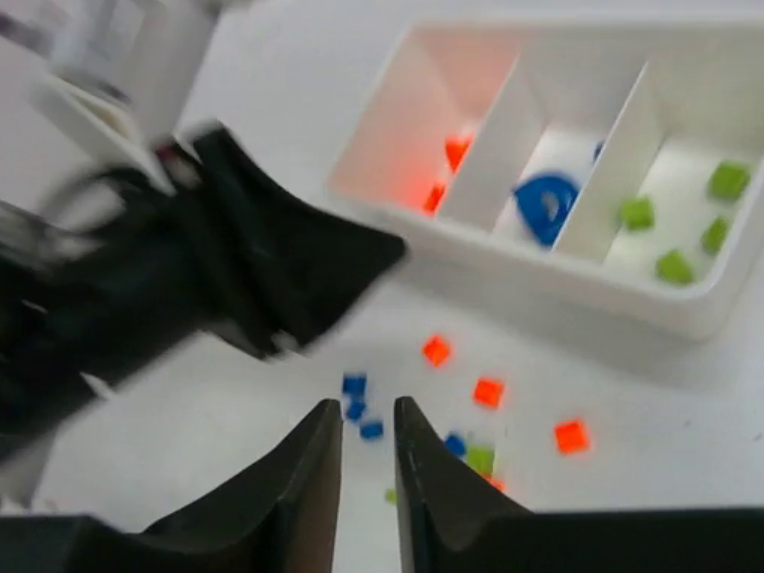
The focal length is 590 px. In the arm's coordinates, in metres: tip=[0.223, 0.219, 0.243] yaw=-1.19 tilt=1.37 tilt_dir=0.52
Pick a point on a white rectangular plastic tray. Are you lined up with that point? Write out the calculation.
White rectangular plastic tray: pixel (679, 96)
Going straight down, the gripper lands at: (620, 517)
Error right in the image ≈ 0.084 m
Error up in the image ≈ 0.220 m
Image right, in the arm's axes = (cos(yaw), sin(yaw)) = (cos(-1.19), sin(-1.19)) = (0.372, -0.928)
Image up, in the arm's axes = (-sin(yaw), cos(yaw)) = (0.928, 0.372)
Move = error right × image right + error up × image up = 0.084 × (0.372, -0.928) + 0.220 × (0.928, 0.372) = (0.235, 0.004) m
New position = tip + move = (0.223, 0.219) + (0.235, 0.004) = (0.458, 0.223) m
Distance to move = √(0.235² + 0.004²) = 0.235 m
Lined up (within 0.02 m)? 0.235 ≥ 0.02, so no
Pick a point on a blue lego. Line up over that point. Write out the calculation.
Blue lego: pixel (373, 430)
Going straight down, the gripper lands at: (620, 517)
Error right in the image ≈ -0.158 m
Error up in the image ≈ 0.074 m
Image right, in the arm's axes = (cos(yaw), sin(yaw)) = (cos(-1.19), sin(-1.19)) = (0.372, -0.928)
Image up, in the arm's axes = (-sin(yaw), cos(yaw)) = (0.928, 0.372)
Move = error right × image right + error up × image up = -0.158 × (0.372, -0.928) + 0.074 × (0.928, 0.372) = (0.010, 0.174) m
New position = tip + move = (0.223, 0.219) + (0.010, 0.174) = (0.233, 0.393) m
Distance to move = √(0.010² + 0.174²) = 0.174 m
Already lined up (within 0.02 m)? 0.174 ≥ 0.02, so no
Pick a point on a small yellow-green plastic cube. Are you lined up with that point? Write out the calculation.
Small yellow-green plastic cube: pixel (730, 180)
Going straight down, the gripper lands at: (620, 517)
Error right in the image ≈ 0.095 m
Error up in the image ≈ 0.169 m
Image right, in the arm's axes = (cos(yaw), sin(yaw)) = (cos(-1.19), sin(-1.19)) = (0.372, -0.928)
Image up, in the arm's axes = (-sin(yaw), cos(yaw)) = (0.928, 0.372)
Move = error right × image right + error up × image up = 0.095 × (0.372, -0.928) + 0.169 × (0.928, 0.372) = (0.192, -0.025) m
New position = tip + move = (0.223, 0.219) + (0.192, -0.025) = (0.415, 0.194) m
Distance to move = √(0.192² + (-0.025)²) = 0.194 m
Lined up (within 0.02 m)? 0.194 ≥ 0.02, so no
